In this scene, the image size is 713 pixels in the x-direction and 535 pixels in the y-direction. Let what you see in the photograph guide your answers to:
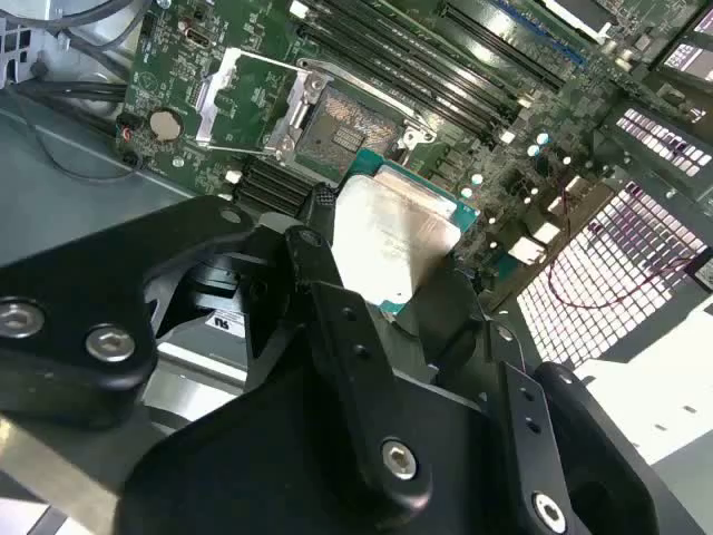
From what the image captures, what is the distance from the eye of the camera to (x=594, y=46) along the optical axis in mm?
210

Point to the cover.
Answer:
(215, 99)

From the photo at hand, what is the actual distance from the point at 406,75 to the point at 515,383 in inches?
9.17

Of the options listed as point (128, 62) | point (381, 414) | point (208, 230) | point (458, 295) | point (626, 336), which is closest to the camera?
point (381, 414)

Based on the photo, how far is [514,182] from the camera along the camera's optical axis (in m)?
0.318

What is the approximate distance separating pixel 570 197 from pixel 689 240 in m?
0.092

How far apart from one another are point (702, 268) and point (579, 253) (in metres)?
0.084

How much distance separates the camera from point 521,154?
1.002ft

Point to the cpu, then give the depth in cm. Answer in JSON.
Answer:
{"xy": [396, 241], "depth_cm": 14.8}

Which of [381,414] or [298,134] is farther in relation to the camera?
[298,134]

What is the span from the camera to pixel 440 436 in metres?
0.078

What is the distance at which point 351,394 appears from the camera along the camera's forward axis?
6.8 centimetres

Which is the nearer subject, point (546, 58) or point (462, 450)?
point (462, 450)

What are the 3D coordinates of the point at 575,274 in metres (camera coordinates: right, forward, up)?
(0.144, 0.287, -0.006)

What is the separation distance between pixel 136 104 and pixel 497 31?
0.770ft

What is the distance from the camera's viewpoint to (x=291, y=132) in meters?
0.294

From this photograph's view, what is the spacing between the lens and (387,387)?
7.3 cm

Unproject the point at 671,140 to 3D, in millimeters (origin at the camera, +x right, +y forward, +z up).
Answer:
(170, 234, 67)

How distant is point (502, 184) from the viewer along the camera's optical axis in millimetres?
319
